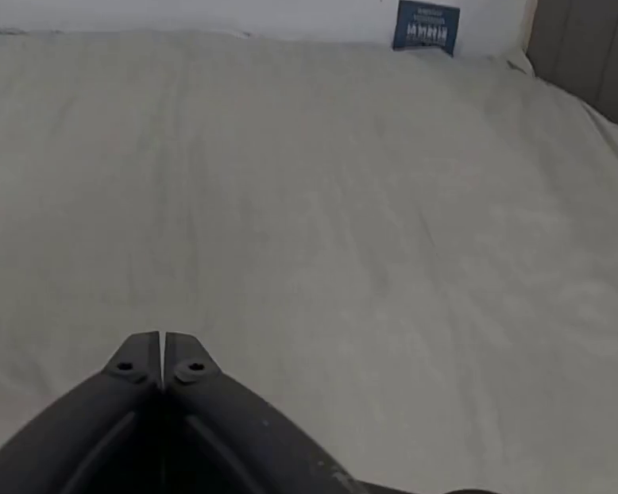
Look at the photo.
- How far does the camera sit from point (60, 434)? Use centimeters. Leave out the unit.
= 6.6
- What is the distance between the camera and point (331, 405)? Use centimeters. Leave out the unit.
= 30.6
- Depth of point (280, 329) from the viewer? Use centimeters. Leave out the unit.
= 34.2
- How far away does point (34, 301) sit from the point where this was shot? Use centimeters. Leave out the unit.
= 30.0
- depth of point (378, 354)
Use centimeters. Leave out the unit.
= 34.3
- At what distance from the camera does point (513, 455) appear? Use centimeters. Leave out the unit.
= 29.7
